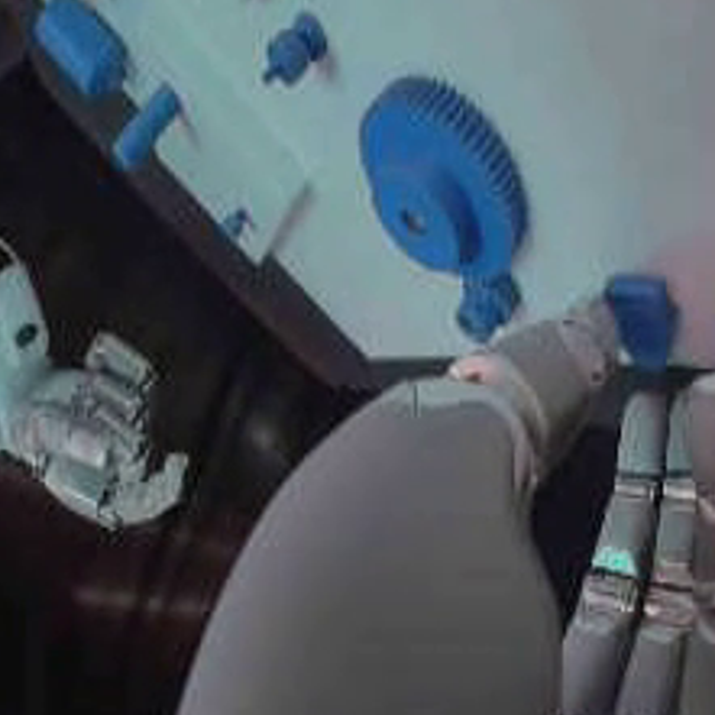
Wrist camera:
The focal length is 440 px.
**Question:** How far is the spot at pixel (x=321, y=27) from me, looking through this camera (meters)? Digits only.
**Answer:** 0.139

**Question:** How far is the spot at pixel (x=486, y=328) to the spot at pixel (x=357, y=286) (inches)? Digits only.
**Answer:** 5.1

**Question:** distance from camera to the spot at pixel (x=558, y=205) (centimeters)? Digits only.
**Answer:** 12.2

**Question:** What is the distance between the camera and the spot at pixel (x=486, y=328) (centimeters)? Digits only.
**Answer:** 16.4

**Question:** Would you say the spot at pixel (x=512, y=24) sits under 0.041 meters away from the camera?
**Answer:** No

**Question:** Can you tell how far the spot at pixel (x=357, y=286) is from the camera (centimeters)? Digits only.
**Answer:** 28.2

